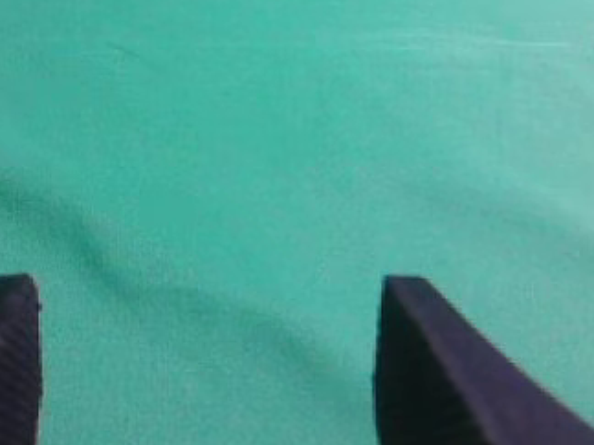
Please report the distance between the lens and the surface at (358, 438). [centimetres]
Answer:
It's 23.3 centimetres away.
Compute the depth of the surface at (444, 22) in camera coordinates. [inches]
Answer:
14.3 inches from the camera.
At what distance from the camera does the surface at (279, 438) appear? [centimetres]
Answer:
Around 23.0 centimetres.
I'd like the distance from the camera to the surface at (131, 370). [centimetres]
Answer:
Maybe 23.7 centimetres.
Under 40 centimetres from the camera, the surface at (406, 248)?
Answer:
yes
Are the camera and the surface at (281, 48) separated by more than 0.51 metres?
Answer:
no
